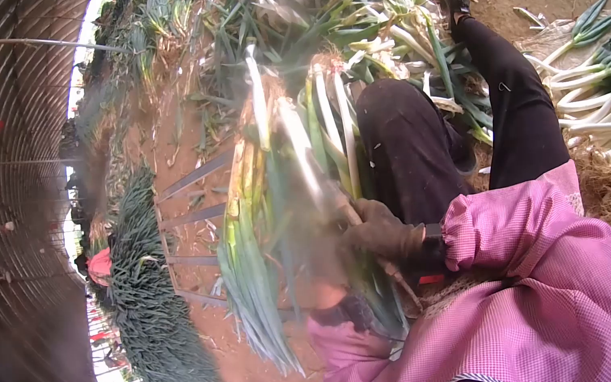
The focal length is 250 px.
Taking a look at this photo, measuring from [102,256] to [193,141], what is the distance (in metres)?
1.848

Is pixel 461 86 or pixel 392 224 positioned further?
pixel 461 86

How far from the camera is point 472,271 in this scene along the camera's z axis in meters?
0.274

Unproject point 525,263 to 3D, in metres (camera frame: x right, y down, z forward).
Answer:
(0.252, 0.089, 0.192)

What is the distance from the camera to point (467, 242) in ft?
0.837

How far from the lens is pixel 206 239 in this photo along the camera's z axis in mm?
1446

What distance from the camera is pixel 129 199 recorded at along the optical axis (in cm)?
172.9

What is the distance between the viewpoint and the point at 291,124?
518 millimetres

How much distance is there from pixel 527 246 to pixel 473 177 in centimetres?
53.5

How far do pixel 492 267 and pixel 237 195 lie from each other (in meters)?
0.546

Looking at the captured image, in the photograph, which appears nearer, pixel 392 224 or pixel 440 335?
pixel 440 335

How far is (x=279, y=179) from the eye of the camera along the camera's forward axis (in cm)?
61.2

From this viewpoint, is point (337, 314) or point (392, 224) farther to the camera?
point (337, 314)

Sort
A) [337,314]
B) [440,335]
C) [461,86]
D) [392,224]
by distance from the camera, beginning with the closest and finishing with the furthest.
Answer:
[440,335] < [392,224] < [337,314] < [461,86]

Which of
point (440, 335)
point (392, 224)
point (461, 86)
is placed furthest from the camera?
point (461, 86)

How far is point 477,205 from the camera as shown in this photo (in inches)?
11.57

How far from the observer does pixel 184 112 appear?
4.792ft

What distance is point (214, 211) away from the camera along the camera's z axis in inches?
34.83

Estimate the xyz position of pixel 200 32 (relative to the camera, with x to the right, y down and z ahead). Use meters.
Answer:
(-0.738, -1.082, 1.350)

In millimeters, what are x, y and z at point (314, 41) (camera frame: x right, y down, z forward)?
(30, -517, 749)

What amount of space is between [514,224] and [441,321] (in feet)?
0.490

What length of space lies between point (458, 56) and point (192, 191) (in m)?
1.503

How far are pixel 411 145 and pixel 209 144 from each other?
1195mm
